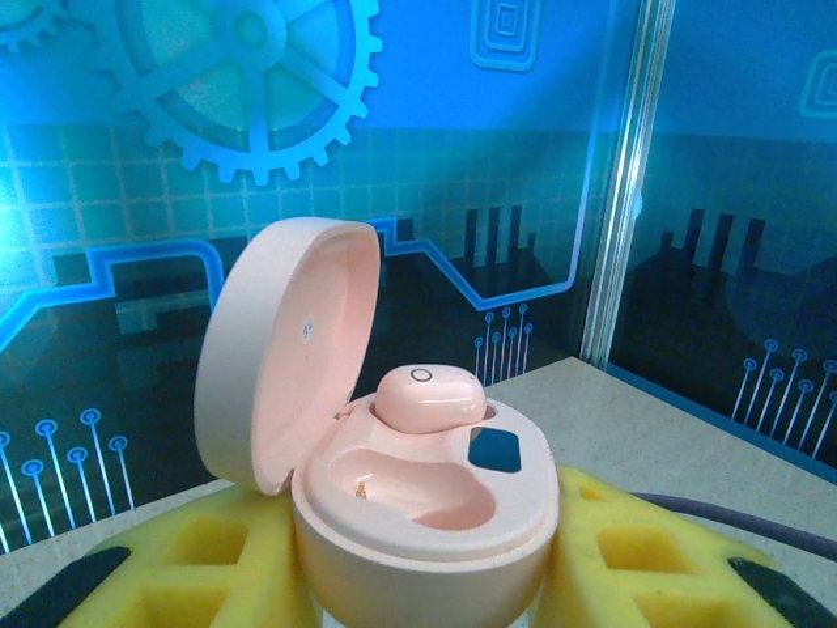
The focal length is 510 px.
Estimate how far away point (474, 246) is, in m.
0.73
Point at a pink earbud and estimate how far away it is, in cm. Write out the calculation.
Position in the image: (423, 398)
Opposite edges: (375, 399), (485, 399)
Size in pixels = 485 - 375 = 110 px
Actual size: about 2.0 cm
Distance = focal length * actual size / size in pixels = 510 * 2.0 / 110 = 9.3 cm
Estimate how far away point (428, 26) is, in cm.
58.6
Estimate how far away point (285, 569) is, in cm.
6.2
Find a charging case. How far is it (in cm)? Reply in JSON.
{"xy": [423, 529], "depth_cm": 6.1}
